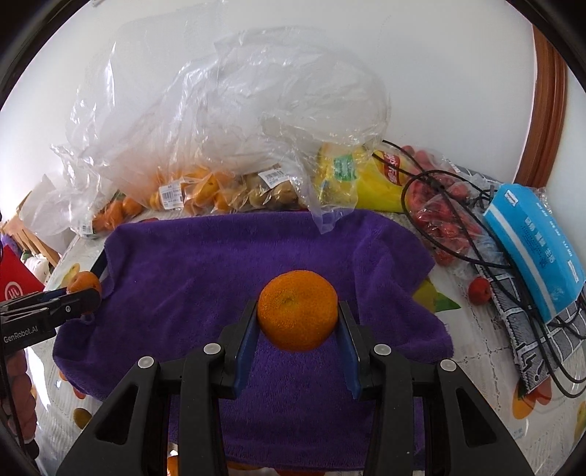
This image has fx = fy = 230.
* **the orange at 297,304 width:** 4 cm
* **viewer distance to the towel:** 21 cm
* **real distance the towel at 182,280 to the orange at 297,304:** 17 cm
